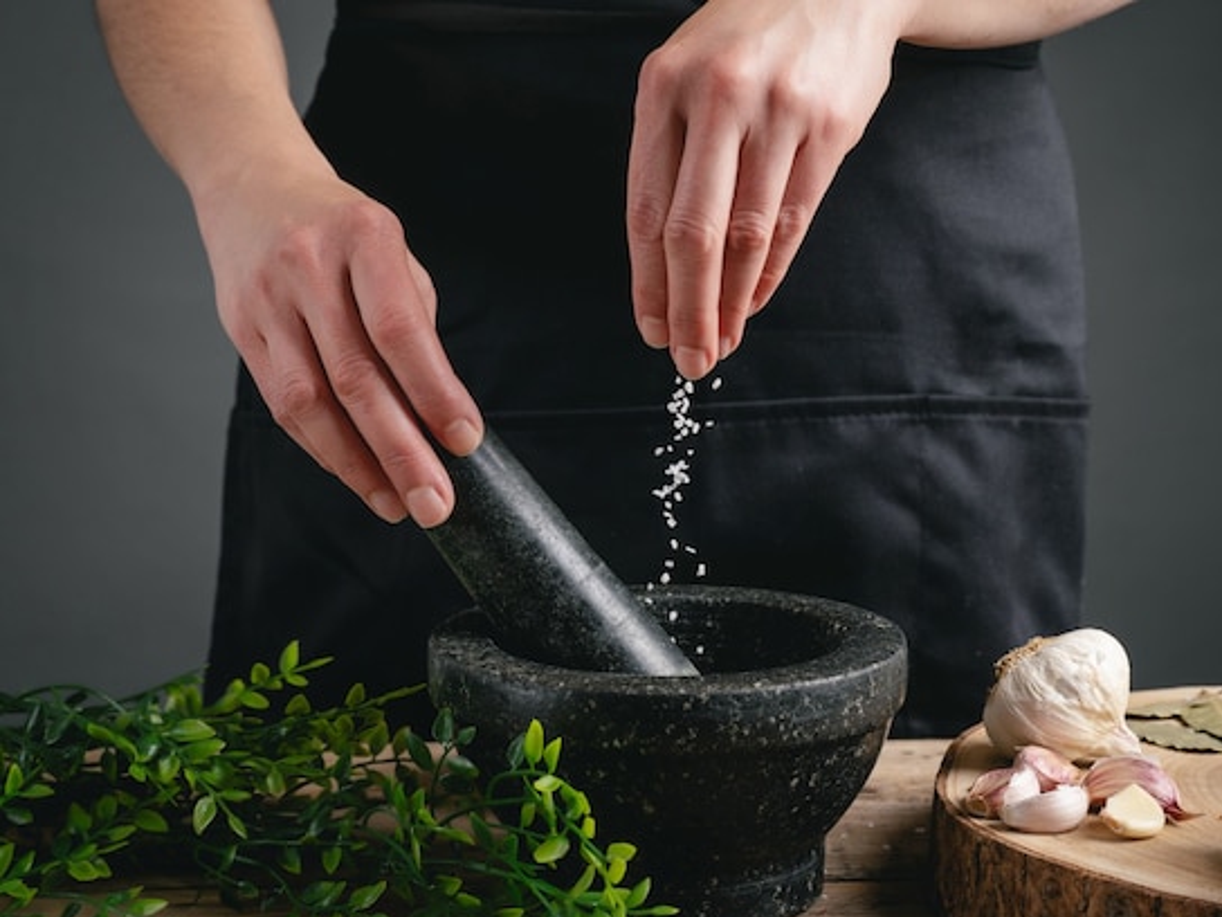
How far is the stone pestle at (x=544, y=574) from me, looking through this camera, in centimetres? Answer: 104.5
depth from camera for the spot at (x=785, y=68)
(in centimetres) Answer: 100.5
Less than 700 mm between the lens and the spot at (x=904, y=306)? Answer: no
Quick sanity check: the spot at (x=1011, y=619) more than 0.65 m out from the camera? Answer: yes
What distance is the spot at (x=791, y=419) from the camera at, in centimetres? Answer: 129.2
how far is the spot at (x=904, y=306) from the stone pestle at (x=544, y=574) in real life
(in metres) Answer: 0.327
